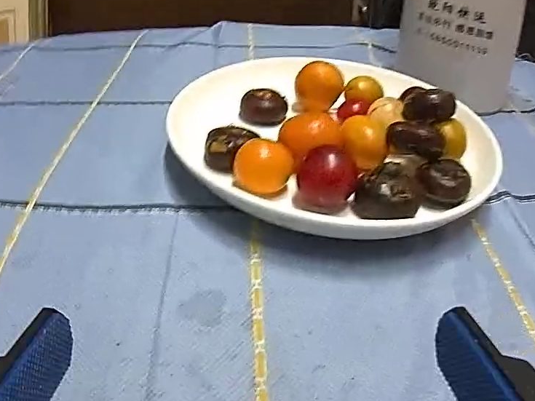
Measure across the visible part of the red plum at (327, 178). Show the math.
Real size ~ 3.7 cm
Endpoints: (296, 178), (357, 178)
Apparent size = 357 - 296 = 61 px
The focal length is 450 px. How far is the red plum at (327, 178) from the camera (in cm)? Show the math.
Distance = focal length * real size / apparent size = 450 * 3.7 / 61 = 27.3 cm
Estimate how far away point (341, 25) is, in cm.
118.2
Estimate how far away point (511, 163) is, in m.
0.361
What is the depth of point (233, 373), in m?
0.197
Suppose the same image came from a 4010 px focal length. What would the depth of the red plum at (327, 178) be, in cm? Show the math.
Distance = focal length * real size / apparent size = 4010 * 3.7 / 61 = 243.2 cm
